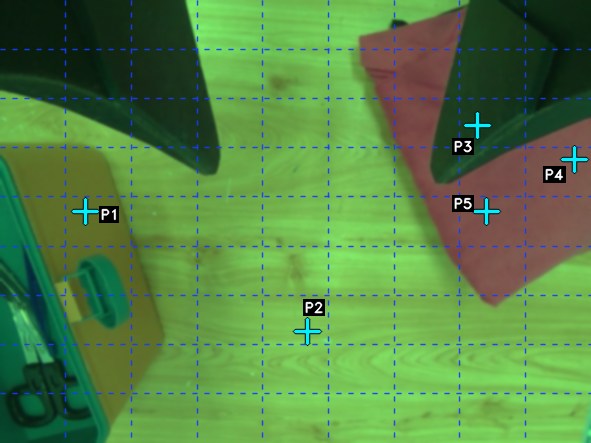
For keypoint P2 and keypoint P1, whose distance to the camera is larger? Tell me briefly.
Keypoint P2 lies farther out.
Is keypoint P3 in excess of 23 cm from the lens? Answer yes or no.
No
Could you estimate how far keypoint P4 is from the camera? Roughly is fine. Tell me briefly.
It's roughly 30 cm from the lens.
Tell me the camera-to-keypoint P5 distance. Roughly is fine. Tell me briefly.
It's roughly 31 cm from the lens.
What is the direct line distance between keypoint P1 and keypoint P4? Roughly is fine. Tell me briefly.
Roughly 38 cm in a straight line.
